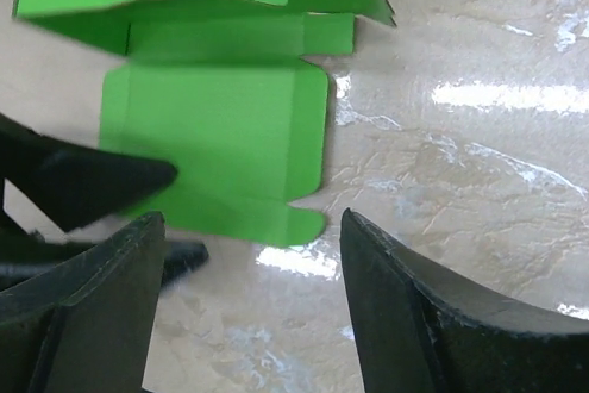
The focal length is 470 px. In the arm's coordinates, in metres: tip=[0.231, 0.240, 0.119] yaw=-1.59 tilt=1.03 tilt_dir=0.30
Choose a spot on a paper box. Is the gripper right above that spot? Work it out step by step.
Paper box: pixel (214, 95)
Where the gripper would land: (347, 213)
Offset right in the image ≈ -0.076 m
Offset up in the image ≈ 0.069 m
Image right, in the arm's axes = (cos(yaw), sin(yaw)) = (cos(-1.59), sin(-1.59)) = (-0.019, -1.000)
Image up, in the arm's axes = (-sin(yaw), cos(yaw)) = (1.000, -0.019)
Move = offset right · image right + offset up · image up = -0.076 · (-0.019, -1.000) + 0.069 · (1.000, -0.019) = (0.070, 0.075) m
Goal = tip + move = (0.231, 0.240) + (0.070, 0.075) = (0.301, 0.315) m
Length of the move = √(0.070² + 0.075²) = 0.103 m
Lined up (within 0.02 m)? 0.103 ≥ 0.02, so no
